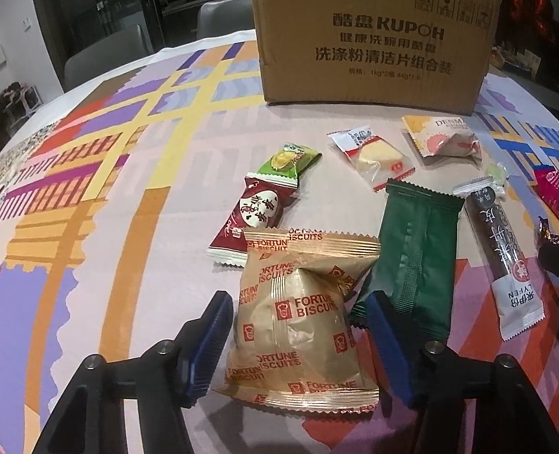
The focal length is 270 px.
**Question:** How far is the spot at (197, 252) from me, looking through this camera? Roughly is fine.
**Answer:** I'd estimate 6 inches.

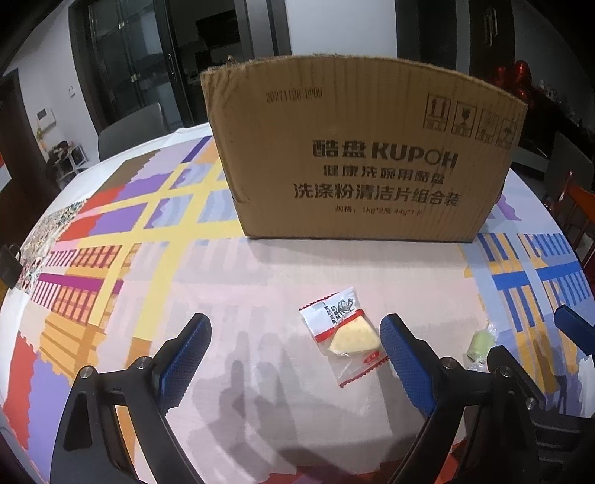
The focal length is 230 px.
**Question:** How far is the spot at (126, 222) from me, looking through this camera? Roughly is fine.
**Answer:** I'd estimate 11 inches.

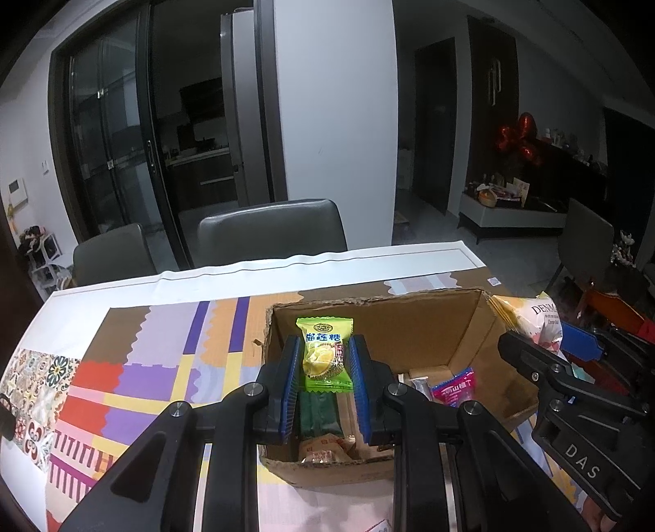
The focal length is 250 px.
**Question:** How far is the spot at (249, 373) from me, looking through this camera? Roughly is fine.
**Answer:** I'd estimate 13 inches.

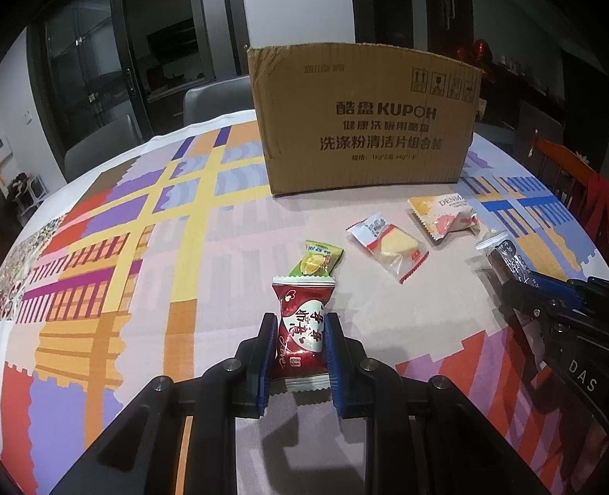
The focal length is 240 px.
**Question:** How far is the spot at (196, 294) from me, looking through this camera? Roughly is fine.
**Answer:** I'd estimate 7 inches.

